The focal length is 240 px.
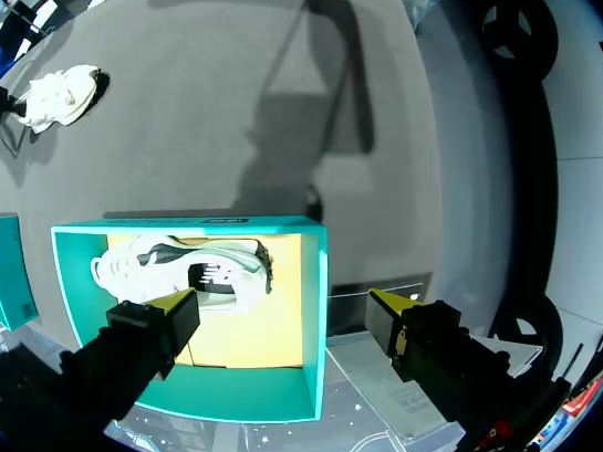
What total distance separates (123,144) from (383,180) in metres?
0.464

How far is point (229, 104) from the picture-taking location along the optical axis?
1.071 ft

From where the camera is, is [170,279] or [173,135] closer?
[170,279]

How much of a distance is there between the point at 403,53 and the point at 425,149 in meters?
0.213

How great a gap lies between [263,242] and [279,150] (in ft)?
0.473

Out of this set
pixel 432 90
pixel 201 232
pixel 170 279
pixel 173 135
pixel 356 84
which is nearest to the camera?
pixel 201 232

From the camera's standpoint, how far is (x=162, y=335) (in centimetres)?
6.4

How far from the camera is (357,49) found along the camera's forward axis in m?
0.340

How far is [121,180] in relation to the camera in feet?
1.031

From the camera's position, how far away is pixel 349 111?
35.4 cm

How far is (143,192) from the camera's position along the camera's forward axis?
324 millimetres

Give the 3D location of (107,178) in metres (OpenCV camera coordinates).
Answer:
(-0.348, -0.079, 0.309)

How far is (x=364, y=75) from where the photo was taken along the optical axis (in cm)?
34.9

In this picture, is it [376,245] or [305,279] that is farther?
[376,245]

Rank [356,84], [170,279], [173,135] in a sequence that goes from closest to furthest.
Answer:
[170,279] → [173,135] → [356,84]

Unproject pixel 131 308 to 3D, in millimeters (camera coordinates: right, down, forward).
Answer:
(-59, 30, 62)

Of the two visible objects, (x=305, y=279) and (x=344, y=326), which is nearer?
(x=305, y=279)

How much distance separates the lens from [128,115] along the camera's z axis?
30.0 cm

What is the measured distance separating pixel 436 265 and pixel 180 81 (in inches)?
23.36

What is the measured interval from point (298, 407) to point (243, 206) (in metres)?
0.343

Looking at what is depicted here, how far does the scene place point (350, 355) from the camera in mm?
324

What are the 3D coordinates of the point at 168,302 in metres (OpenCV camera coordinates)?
(-0.055, 0.033, 0.083)

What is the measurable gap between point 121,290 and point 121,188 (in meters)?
0.175
